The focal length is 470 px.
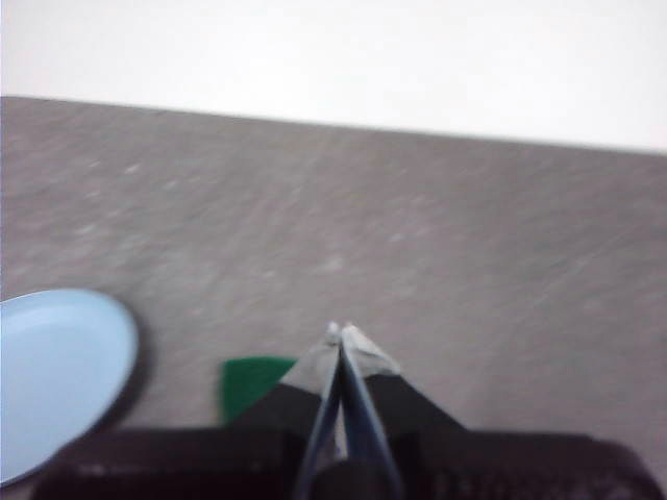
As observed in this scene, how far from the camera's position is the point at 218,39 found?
74.9cm

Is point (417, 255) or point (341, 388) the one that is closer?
point (341, 388)

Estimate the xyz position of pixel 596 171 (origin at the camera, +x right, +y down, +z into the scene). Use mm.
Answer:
(361, -110, 670)

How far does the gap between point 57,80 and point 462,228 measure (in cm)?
77.7

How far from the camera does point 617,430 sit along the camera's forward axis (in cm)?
37.9

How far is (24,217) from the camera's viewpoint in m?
0.608

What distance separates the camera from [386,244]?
1.830 feet

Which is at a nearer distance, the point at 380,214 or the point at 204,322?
the point at 204,322

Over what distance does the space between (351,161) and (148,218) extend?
0.294 metres

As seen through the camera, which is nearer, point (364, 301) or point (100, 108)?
point (364, 301)

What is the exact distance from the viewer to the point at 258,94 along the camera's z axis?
79.6 centimetres

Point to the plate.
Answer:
(57, 375)

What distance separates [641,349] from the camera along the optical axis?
437mm

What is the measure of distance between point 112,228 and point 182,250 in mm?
108

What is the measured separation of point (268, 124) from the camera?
2.621ft

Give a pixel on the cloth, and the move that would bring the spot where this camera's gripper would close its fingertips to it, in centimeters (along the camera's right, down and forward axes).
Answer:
(250, 380), offset (-7.4, 8.2, 24.9)

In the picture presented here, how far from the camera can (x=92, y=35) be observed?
2.586 ft

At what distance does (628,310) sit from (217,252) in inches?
17.47

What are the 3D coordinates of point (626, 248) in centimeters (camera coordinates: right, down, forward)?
(32.8, 0.0, 54.4)
